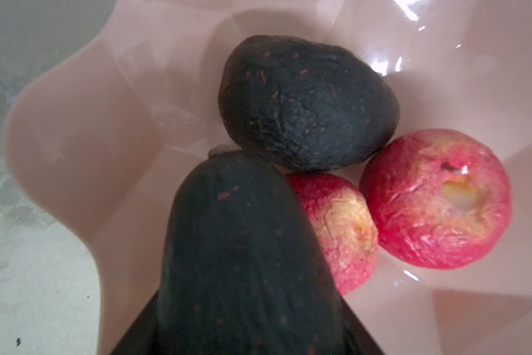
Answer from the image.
true length of the avocado located at (309, 109)	80 millimeters
line length the red apple located at (433, 185) to the fruit bowl located at (481, 19)	92 millimeters
which farther the fruit bowl located at (481, 19) or the avocado located at (309, 109)	The fruit bowl
the red apple located at (433, 185) depth	107 millimeters
